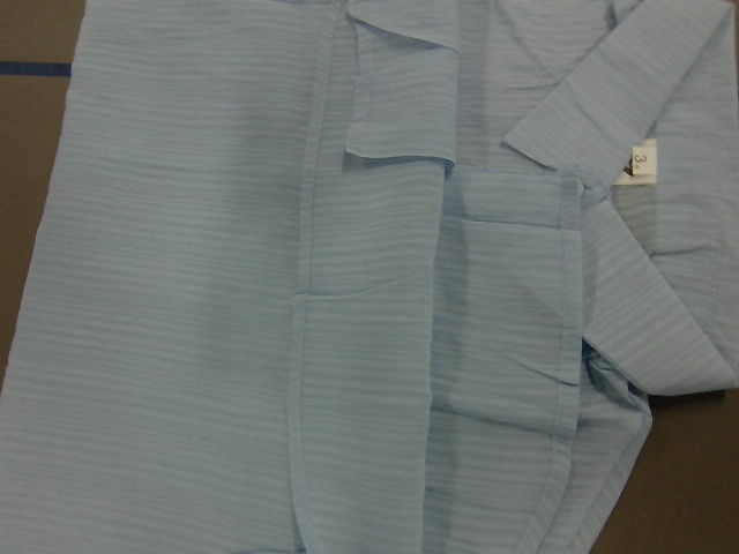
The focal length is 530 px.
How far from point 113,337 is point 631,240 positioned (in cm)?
28.6

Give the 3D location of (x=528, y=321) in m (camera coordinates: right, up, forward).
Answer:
(0.080, -0.023, 0.270)

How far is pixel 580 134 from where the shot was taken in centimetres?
28.4

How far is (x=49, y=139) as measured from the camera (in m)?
0.343

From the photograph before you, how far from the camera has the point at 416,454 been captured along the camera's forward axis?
265mm

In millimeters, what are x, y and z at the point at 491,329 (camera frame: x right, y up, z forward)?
(62, -28, 273)

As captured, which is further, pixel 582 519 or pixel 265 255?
pixel 265 255

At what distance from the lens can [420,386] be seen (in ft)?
0.892

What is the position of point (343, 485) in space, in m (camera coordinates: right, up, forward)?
(-0.014, -0.105, 0.267)

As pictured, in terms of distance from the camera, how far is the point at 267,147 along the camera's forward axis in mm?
314

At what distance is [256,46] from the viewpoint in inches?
12.86

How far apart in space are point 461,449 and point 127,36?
12.75 inches

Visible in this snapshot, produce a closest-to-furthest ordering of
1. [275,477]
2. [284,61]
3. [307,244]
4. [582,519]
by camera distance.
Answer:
[582,519], [275,477], [307,244], [284,61]

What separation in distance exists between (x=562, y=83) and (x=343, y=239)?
147 millimetres

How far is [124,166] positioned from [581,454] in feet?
0.996

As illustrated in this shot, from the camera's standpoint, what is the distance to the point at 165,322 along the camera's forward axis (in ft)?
0.990

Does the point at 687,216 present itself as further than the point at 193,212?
No

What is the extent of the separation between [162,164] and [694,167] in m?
0.297

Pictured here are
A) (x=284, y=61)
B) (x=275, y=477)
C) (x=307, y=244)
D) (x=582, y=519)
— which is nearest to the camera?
(x=582, y=519)

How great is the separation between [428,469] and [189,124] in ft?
0.796

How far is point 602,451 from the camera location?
252mm

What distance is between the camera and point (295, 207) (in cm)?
30.4

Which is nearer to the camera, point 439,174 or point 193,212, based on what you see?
point 439,174
